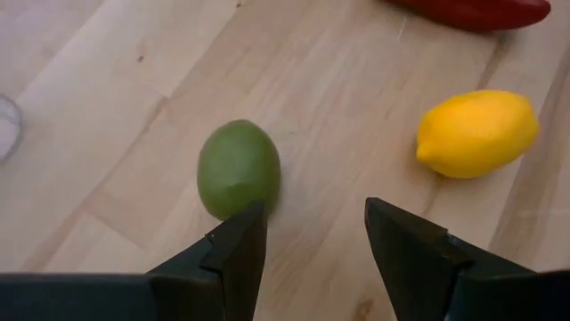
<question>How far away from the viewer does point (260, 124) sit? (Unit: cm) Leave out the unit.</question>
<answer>20.2</answer>
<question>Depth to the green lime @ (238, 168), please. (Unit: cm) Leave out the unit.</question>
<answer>15.0</answer>
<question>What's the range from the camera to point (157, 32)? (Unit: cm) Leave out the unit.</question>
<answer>21.8</answer>
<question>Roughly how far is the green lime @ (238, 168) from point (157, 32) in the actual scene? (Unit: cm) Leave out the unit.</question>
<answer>14.2</answer>
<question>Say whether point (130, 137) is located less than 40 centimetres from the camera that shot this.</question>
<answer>yes</answer>
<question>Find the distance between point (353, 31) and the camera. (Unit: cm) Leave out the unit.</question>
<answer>22.2</answer>
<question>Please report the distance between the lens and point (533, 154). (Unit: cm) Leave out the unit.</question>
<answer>20.2</answer>
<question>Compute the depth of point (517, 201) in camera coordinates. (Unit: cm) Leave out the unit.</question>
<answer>19.3</answer>
